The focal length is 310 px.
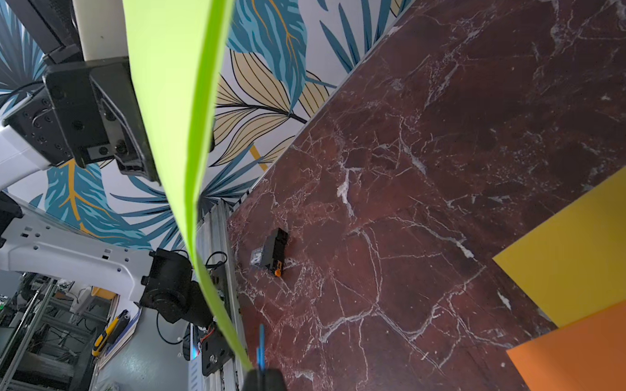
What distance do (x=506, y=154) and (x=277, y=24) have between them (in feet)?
1.58

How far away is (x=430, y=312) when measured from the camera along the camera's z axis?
0.32 metres

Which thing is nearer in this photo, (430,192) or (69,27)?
(69,27)

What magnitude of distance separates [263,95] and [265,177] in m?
0.17

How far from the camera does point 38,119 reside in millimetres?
245

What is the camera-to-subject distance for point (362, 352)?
0.34m

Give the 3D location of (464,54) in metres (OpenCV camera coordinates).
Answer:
(0.197, -0.175, 0.466)

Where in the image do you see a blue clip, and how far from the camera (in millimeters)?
[261, 346], 404 millimeters

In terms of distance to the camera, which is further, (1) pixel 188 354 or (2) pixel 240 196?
(2) pixel 240 196

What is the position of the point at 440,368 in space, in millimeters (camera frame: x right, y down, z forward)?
(107, 141, 287)

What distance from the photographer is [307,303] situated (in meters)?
0.42

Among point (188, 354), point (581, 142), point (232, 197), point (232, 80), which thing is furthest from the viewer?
point (232, 197)

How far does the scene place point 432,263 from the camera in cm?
34.1

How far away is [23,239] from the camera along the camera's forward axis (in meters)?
0.35

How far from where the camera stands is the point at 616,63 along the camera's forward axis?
0.33m

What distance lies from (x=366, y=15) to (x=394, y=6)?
0.06 meters

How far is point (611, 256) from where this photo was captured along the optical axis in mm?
260

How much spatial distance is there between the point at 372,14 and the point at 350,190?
0.41 m
